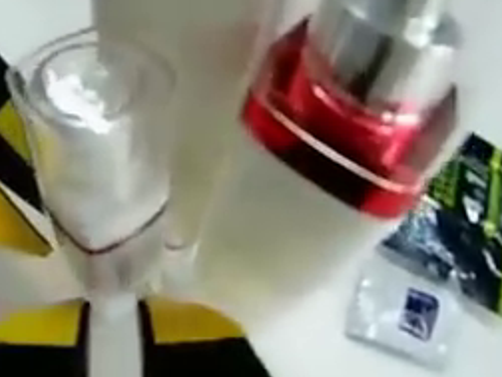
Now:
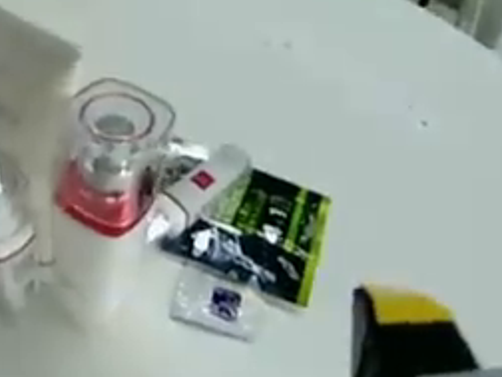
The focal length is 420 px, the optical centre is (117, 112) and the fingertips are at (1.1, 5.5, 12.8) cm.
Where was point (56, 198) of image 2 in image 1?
[246, 112]
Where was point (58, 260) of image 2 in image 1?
[217, 234]
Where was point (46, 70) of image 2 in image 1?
out of view
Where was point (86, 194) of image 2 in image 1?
[324, 105]
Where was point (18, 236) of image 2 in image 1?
[139, 200]
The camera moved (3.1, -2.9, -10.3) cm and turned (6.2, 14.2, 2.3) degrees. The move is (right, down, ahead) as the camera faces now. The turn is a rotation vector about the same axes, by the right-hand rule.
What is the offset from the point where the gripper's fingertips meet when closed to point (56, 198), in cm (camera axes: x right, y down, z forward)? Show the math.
In image 1: (246, 112)
Lens distortion: small
With the camera's turn undone = (246, 112) rotated by (-6.2, -14.2, -2.3) degrees = (139, 154)
Disparity in x = 139 − 56 = 83 px
Pixels from centre = 139 − 117 = 22 px
Depth = (focal length × move right − pixels from centre × move ahead) ÷ disparity = (420 × 3.1 − 22 × (-10.3)) ÷ 83 = (1302 − (-226.6)) ÷ 83 = 1528.6 ÷ 83 = 18.4 cm
Right of the camera = (x − centre x) × depth ÷ focal length = (56 − 117) × 18.4 ÷ 420 = -2.7 cm
Down from the camera = (y − centre y) × depth ÷ focal length = (198 − 112) × 18.4 ÷ 420 = 3.8 cm
From the fingertips = (right, down, depth) − fingertips = (-2.7, 3.8, 18.4) − (1.1, 5.5, 12.8) = (-3.8, -1.7, 5.6) cm
If I closed now, would that point be between the fingertips? no
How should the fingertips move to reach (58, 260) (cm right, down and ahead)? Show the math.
In image 1: (217, 234)
Lens distortion: too large to triangulate
Depth ≈ 20.5 cm
Right of the camera ≈ -3.0 cm
Down from the camera ≈ 7.6 cm
From the fingertips = (right, down, depth) − fingertips = (-3.0, 7.6, 20.5) − (1.1, 5.5, 12.8) = (-4.1, 2.1, 7.7) cm
If I closed now, would that point be between the fingertips? no
